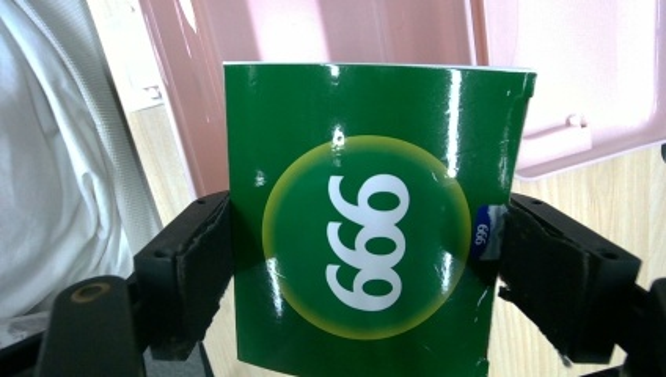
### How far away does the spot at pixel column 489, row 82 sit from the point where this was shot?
7.7 cm

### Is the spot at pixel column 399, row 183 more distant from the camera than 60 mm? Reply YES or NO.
YES

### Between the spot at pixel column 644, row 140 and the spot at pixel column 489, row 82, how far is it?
22.6 cm

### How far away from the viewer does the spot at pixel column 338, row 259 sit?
8.7 cm

